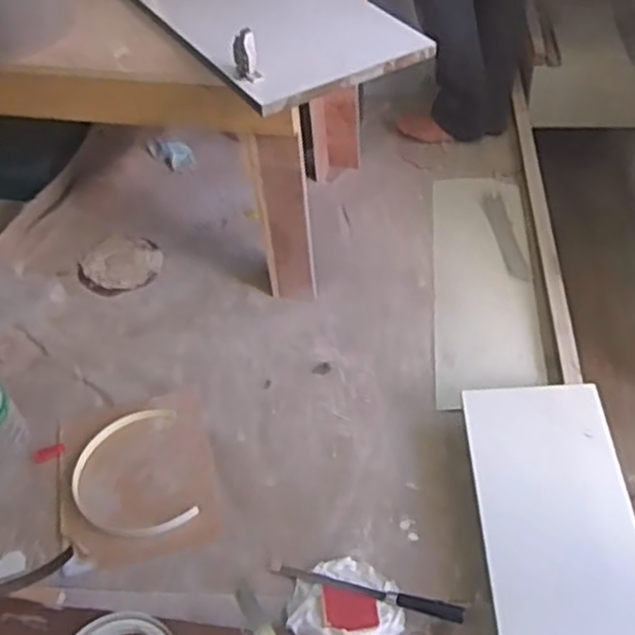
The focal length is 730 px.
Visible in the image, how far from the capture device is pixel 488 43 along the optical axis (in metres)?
1.892

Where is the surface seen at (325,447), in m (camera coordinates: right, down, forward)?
(0.018, 0.247, 1.377)

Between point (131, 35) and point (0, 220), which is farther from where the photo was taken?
point (0, 220)

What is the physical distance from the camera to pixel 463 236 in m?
1.728

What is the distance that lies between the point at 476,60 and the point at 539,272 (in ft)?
2.157

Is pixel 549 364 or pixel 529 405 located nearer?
pixel 529 405

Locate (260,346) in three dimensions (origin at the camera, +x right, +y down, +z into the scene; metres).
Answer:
(-0.116, 0.064, 1.558)

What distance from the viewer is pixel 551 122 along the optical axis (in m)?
2.220

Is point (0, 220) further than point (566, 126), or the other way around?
point (566, 126)

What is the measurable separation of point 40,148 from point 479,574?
1.650 m

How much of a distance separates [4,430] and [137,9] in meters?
0.832

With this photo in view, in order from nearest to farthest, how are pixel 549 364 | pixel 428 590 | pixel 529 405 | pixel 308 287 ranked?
pixel 428 590 < pixel 529 405 < pixel 549 364 < pixel 308 287

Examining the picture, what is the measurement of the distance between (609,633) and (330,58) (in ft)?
3.596

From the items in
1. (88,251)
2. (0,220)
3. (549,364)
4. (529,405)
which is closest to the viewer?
(529,405)

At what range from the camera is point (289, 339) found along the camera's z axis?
5.148 ft

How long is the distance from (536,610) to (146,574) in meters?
0.632

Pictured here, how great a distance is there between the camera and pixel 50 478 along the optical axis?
1.383 m

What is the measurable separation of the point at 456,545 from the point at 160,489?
0.540m

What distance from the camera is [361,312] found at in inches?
63.67

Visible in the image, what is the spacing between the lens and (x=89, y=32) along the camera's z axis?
1371mm

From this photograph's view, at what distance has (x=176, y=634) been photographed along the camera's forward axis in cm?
107.8

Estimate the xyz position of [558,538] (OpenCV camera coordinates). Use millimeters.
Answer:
(383, 352, 1124)

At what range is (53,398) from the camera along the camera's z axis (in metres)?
1.505
